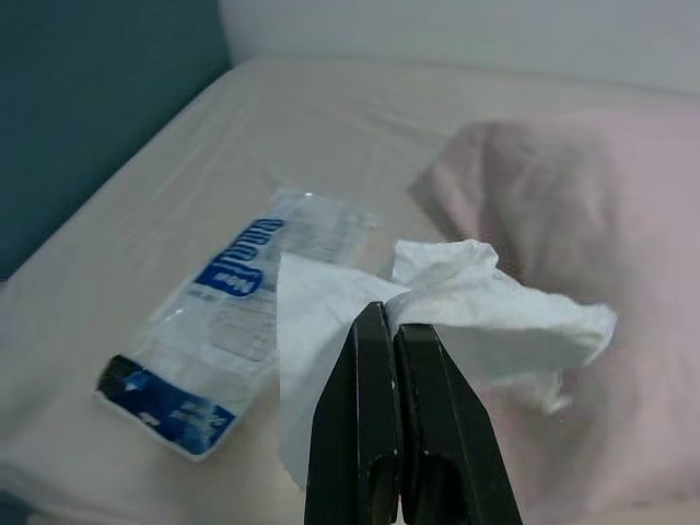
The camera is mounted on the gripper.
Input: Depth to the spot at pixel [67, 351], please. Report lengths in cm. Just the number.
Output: 47.0
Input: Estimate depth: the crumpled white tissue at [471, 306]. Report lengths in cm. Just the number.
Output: 10.3
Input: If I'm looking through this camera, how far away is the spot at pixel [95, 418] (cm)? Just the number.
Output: 41.8
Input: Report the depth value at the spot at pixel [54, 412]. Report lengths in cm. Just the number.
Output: 42.5
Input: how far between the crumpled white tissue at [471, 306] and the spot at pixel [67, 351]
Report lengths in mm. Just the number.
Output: 500
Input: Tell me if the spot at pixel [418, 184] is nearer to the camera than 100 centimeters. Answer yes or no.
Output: yes
